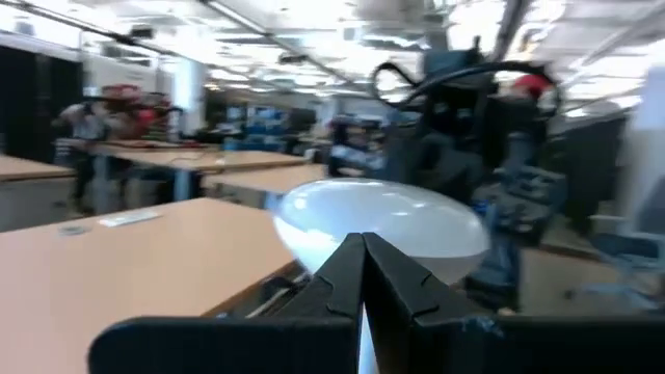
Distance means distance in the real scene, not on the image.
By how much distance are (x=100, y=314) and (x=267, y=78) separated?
5.564m

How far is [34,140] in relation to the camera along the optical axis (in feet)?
10.928

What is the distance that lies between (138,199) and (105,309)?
3.130 meters

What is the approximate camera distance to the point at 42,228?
100.0 centimetres

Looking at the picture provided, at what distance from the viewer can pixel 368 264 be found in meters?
0.086

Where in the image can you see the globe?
(379,222)

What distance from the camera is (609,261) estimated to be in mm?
2644

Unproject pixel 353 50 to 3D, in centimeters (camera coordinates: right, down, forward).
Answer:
(31.3, -227.1, 547.0)

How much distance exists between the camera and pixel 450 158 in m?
0.251

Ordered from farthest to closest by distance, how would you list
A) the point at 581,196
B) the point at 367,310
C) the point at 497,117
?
1. the point at 581,196
2. the point at 497,117
3. the point at 367,310

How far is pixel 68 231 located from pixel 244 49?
5.231 meters

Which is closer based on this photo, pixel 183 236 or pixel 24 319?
pixel 24 319

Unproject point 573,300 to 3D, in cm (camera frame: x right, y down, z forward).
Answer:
(194.2, 90.4, 271.1)

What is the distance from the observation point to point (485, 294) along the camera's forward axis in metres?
0.613

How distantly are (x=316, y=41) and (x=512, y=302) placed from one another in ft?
18.281

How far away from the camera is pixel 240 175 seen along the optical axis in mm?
2678

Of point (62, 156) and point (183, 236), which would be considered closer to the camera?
point (183, 236)

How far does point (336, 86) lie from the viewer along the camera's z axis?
571.3 cm
